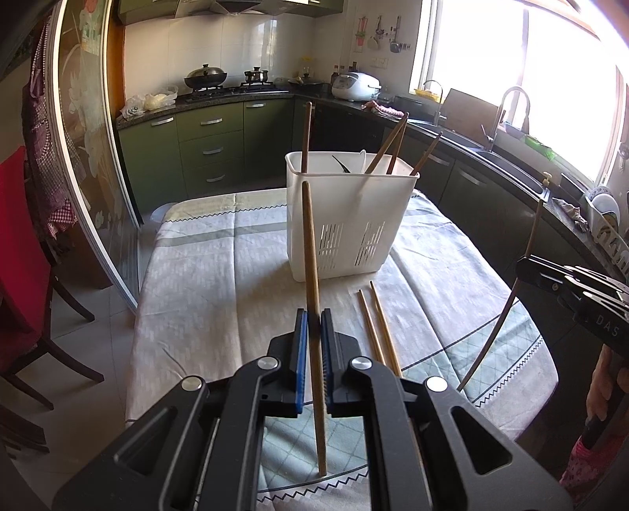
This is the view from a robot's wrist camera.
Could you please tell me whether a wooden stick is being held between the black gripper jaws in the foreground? Yes, a wooden stick is held between the jaws.
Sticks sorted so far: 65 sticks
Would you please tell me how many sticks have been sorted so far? 65 sticks
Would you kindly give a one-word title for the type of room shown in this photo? Kitchen
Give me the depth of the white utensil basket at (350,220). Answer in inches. 10.3 inches
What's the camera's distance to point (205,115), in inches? 50.0 inches
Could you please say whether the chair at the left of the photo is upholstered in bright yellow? No, it is red.
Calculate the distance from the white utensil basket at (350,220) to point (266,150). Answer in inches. 66.5 inches
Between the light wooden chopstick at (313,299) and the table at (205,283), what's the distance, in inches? 9.0 inches
